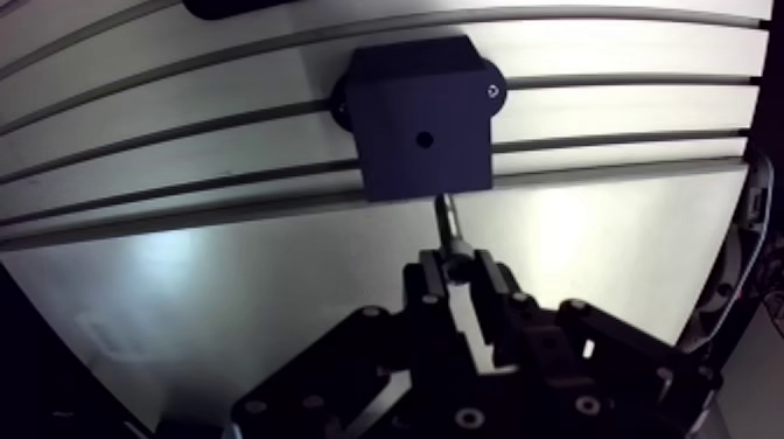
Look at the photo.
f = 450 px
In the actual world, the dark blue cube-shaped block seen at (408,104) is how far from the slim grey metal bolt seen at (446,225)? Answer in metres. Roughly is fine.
About 0.07 m.

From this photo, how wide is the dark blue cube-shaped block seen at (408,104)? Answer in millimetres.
About 107 mm.

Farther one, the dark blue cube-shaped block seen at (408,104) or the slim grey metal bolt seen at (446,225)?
The dark blue cube-shaped block.

